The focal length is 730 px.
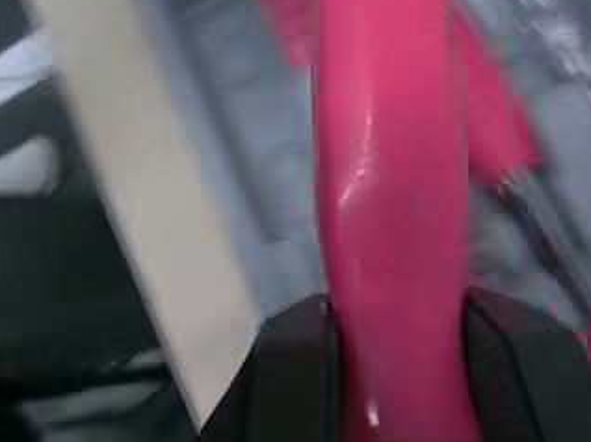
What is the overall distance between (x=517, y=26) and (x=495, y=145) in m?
0.038

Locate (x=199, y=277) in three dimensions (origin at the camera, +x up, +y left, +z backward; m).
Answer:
(-0.017, 0.029, -0.223)

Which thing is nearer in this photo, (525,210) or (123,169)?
(525,210)

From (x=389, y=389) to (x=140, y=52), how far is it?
19.7 cm

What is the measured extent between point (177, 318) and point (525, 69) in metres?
0.124

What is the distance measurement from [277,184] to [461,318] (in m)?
0.129

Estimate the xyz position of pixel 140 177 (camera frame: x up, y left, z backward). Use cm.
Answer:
(1.4, 5.0, -23.9)

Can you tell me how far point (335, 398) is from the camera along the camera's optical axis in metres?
0.072

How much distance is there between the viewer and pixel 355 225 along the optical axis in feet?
0.299

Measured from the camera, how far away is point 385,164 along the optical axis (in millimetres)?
93

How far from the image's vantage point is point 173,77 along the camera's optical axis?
232mm

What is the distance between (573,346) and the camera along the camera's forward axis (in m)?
0.074

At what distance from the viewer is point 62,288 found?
1.232ft

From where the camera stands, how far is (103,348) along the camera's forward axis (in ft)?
1.305

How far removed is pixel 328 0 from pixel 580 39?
0.115 metres

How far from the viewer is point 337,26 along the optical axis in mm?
103

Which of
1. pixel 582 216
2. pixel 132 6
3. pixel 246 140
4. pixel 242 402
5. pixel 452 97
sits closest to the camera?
pixel 242 402

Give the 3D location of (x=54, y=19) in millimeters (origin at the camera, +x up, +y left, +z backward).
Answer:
(73, 87, -269)

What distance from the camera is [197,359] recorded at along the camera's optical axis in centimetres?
21.6

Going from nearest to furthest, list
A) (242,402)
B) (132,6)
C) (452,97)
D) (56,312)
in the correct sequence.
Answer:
(242,402), (452,97), (132,6), (56,312)

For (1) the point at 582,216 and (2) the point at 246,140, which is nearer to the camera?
(1) the point at 582,216

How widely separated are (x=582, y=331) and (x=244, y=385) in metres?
0.125
